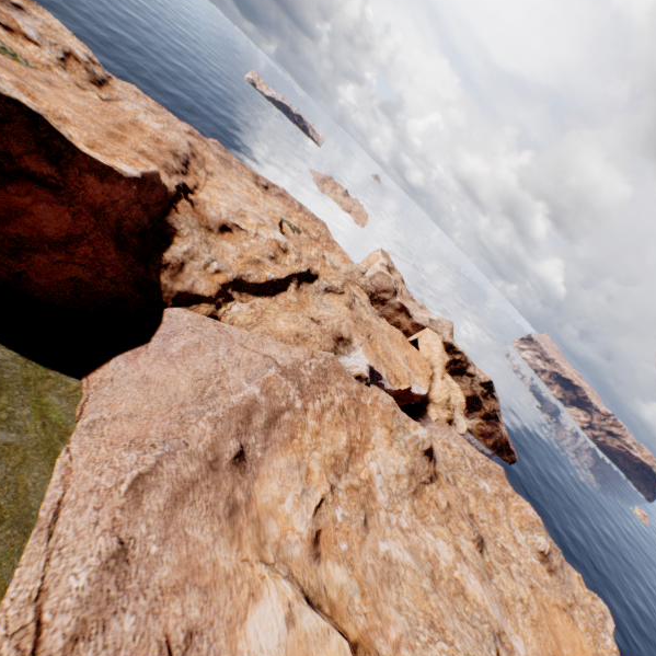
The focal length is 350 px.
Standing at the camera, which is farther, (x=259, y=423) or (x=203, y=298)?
(x=203, y=298)

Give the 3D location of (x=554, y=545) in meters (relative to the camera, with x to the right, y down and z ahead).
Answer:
(29.51, 28.44, 45.83)

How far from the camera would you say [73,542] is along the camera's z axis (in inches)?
442

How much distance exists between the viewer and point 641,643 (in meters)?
64.0

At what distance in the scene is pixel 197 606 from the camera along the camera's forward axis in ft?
40.3

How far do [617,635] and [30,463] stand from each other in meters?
89.4

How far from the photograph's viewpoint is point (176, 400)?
62.7 ft

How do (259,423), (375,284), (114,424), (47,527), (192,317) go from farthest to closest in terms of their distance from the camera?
1. (375,284)
2. (192,317)
3. (259,423)
4. (114,424)
5. (47,527)

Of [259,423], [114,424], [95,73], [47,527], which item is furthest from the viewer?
[95,73]

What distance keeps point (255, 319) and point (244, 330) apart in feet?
6.86

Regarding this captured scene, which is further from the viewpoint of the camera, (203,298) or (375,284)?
(375,284)

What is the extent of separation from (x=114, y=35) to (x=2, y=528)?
108m

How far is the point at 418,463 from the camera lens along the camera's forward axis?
98.0 feet

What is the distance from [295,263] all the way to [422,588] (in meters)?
31.7

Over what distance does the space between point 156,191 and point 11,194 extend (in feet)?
35.1

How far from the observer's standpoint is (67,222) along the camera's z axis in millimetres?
17616

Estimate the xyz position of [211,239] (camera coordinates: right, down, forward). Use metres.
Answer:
(-11.23, -8.54, 33.74)

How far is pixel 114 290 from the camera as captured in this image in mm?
21269

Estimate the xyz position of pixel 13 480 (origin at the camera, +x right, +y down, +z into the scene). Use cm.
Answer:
(-1075, 521, 1166)

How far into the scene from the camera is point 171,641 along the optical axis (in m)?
11.1

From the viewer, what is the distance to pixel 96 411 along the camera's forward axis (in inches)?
643

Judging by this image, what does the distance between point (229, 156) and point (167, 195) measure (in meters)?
27.9

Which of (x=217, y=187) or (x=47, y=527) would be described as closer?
(x=47, y=527)
